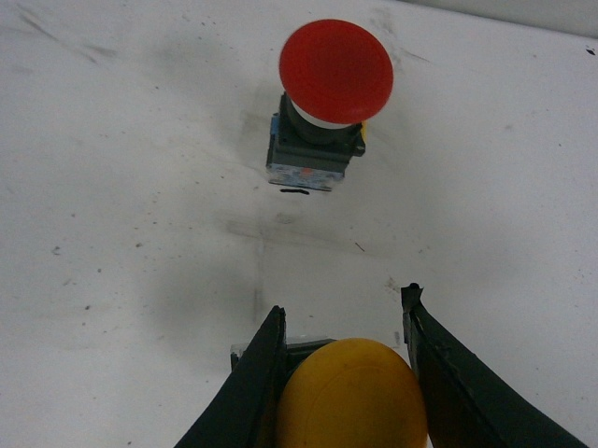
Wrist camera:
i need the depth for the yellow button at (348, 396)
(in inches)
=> It's roughly 2.9 in from the lens.
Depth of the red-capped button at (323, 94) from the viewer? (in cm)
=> Its depth is about 11.6 cm.
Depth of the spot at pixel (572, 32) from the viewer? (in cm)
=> About 24.1 cm from the camera.
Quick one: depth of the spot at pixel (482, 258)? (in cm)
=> It's 19.3 cm away.
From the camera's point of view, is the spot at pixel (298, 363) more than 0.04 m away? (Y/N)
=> Y
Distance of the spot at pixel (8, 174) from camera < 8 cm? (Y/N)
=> N
